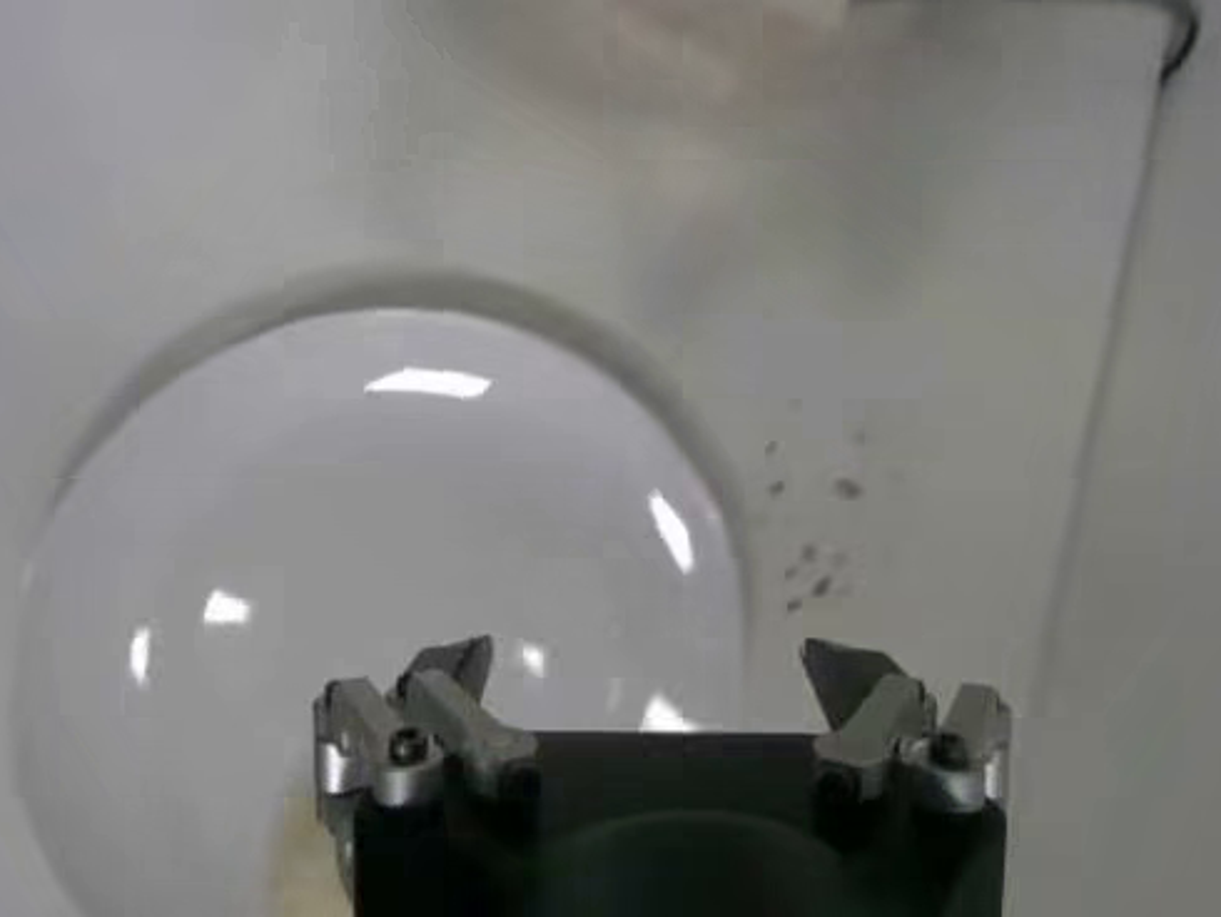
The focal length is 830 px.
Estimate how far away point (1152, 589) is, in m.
0.43
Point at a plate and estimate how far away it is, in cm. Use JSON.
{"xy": [252, 549], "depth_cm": 36.5}
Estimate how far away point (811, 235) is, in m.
0.44
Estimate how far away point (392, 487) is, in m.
0.38
